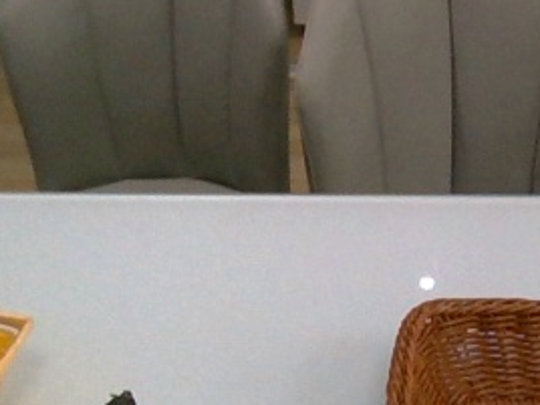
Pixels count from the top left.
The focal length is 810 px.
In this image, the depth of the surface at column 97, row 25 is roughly 1.232 metres.
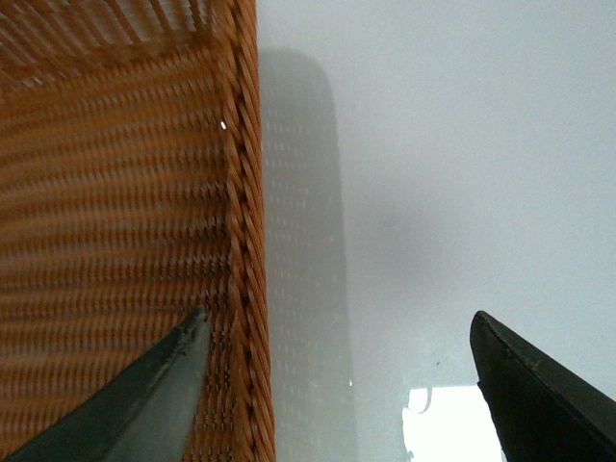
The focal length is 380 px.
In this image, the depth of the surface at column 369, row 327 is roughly 0.248 metres.
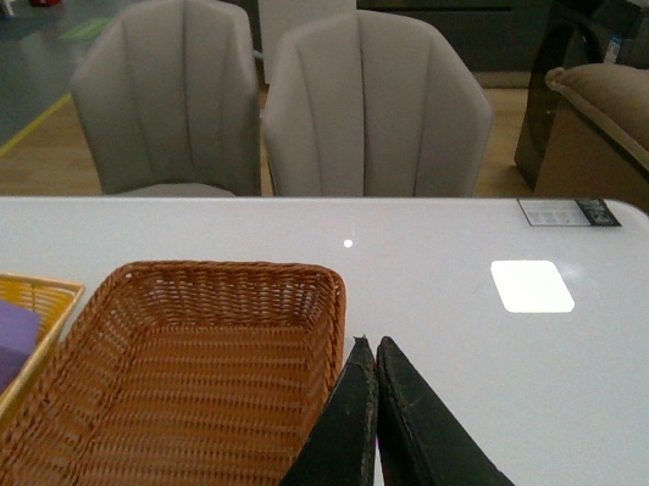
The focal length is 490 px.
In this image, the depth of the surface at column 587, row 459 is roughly 0.421 metres.
